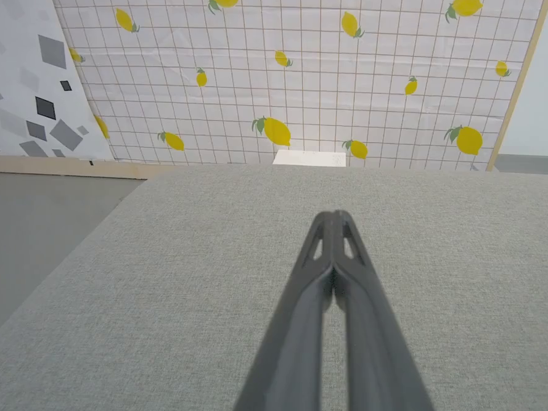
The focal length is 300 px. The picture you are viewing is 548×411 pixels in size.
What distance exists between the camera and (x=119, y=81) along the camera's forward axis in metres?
0.92

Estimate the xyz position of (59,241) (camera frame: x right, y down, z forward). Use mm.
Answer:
(-599, 101, 927)

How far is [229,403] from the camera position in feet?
0.64

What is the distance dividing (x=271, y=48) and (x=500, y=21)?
0.57m

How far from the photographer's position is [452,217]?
0.31 m

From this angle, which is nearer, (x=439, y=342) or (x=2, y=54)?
(x=439, y=342)

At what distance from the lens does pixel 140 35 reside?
2.711ft

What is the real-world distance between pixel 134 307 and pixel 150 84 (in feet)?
2.65

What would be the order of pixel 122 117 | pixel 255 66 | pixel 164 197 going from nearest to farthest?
pixel 164 197
pixel 255 66
pixel 122 117

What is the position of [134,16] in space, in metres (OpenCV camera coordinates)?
(-0.356, -0.485, 0.800)

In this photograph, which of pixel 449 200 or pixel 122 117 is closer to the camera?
pixel 449 200

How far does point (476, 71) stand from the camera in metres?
0.70

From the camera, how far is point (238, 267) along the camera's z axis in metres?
0.28

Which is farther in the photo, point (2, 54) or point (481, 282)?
point (2, 54)

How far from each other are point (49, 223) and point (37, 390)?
0.94 m

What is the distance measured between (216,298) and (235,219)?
105mm

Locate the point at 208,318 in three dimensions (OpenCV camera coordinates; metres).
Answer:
(-0.050, 0.088, 0.245)

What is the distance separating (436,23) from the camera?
2.184 feet

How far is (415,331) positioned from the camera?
21.0 centimetres

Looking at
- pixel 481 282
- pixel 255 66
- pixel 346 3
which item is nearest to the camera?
pixel 481 282

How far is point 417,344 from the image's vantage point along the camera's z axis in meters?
0.20

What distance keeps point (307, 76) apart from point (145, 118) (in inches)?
20.28

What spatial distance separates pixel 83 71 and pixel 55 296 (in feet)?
2.80
